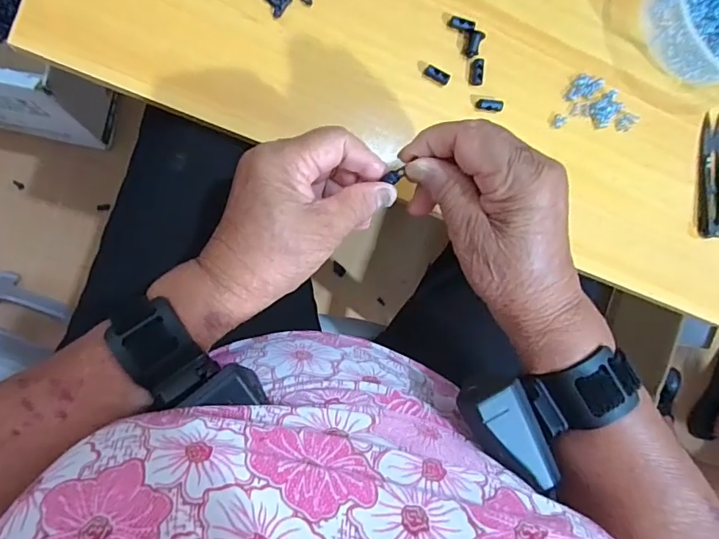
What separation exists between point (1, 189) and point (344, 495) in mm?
808

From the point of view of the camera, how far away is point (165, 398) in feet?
0.825

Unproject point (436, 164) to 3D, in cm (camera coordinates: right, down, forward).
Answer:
(4.3, -6.0, 27.5)

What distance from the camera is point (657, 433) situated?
11.06 inches

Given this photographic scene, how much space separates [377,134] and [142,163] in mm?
181

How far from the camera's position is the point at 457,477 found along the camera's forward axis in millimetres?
230

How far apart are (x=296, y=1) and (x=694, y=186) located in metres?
0.355

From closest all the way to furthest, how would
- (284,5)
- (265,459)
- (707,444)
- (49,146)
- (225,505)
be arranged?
1. (225,505)
2. (265,459)
3. (284,5)
4. (49,146)
5. (707,444)

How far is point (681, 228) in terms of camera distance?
0.426m

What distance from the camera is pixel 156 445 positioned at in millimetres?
192

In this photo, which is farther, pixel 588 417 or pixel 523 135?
pixel 523 135

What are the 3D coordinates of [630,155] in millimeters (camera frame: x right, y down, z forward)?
(221, -94, 410)

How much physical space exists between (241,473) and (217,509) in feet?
0.060

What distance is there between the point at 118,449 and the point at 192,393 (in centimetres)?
6.4

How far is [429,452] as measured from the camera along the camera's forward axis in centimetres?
25.3

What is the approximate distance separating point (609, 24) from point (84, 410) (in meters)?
0.462

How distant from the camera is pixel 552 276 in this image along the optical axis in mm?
264

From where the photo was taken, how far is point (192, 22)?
321 millimetres

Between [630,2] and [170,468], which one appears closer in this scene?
[170,468]

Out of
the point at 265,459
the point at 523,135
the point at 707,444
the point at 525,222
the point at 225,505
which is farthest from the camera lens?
the point at 707,444

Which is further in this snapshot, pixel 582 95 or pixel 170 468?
pixel 582 95

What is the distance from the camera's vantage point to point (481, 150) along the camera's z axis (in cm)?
25.5

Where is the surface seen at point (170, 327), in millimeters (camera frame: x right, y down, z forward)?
(-100, 31, 245)
